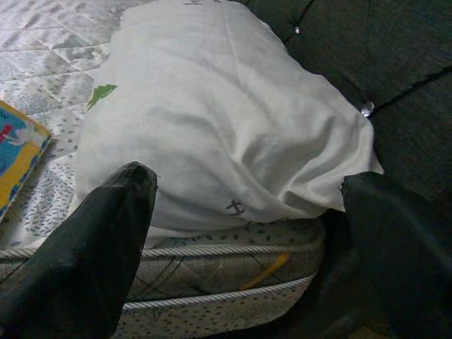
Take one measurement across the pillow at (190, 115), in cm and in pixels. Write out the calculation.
True span ≈ 31.1 cm
Edge pixels: (80, 134), (338, 91)
Span in pixels = sqrt((338 - 80)^2 + (134 - 91)^2) = 262 px
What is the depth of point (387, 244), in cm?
7.5
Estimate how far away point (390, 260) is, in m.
0.073
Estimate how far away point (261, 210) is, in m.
0.300
